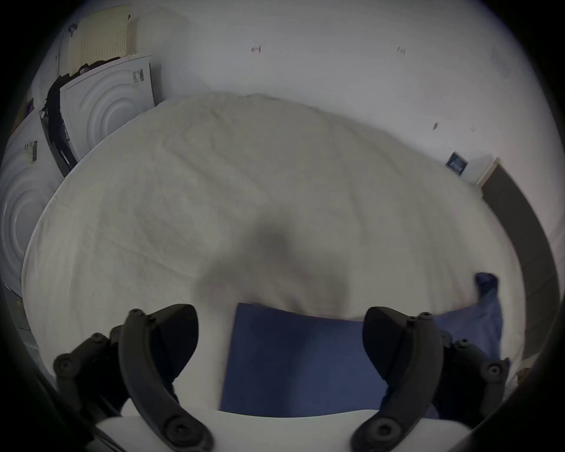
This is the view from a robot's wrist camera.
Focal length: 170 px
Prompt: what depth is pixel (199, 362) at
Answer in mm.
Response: That's 105mm.

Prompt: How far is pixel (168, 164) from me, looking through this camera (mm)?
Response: 241mm.

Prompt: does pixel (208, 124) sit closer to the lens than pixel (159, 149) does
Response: no

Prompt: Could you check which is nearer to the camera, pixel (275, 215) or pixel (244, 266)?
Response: Pixel (244, 266) sits closer.

